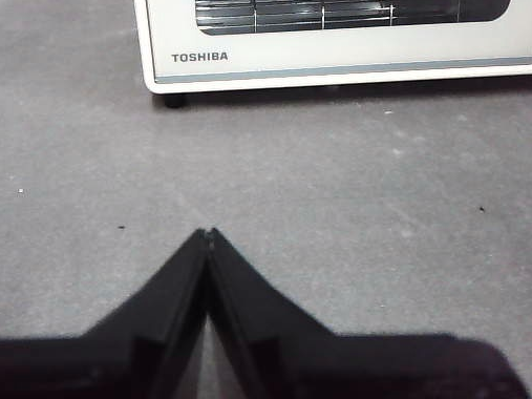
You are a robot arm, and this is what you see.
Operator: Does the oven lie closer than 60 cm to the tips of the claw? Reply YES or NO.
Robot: YES
